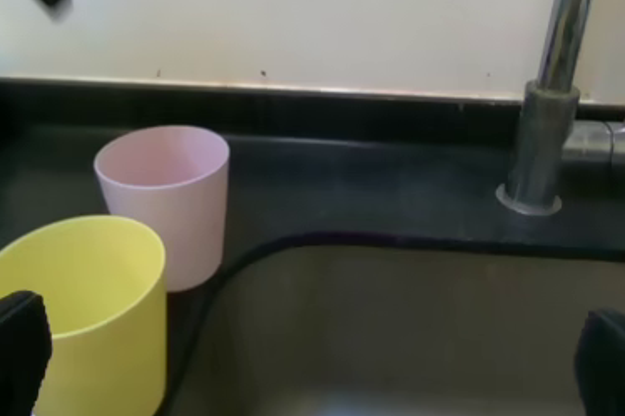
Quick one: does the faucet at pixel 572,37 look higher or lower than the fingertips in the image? Higher.
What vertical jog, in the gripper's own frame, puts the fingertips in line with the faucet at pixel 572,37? 1.4 inches down.
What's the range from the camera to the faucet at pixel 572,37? Roughly 14.0 inches.
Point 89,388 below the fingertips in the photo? Yes.
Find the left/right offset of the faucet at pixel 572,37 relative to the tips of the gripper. 6.3 inches to the right.
